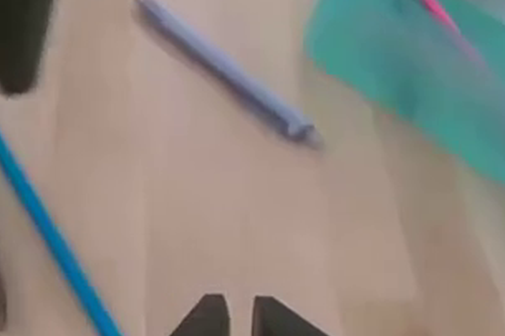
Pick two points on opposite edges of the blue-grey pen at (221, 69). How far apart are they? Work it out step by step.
Real size ≈ 14.0 cm
Opposite edges: (135, 2), (314, 142)
Size in the image = √((314 − 135)² + (142 − 2)²) = 227 px
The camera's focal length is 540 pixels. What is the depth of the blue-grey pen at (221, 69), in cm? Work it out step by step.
Depth = focal length × real size ÷ size in the image = 540 × 14.0 ÷ 227 = 33.3 cm
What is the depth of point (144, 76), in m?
0.305
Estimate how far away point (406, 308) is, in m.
0.269
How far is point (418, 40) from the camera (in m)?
0.302
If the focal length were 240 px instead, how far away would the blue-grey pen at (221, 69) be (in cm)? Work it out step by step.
Depth = focal length × real size ÷ size in the image = 240 × 14.0 ÷ 227 = 14.8 cm
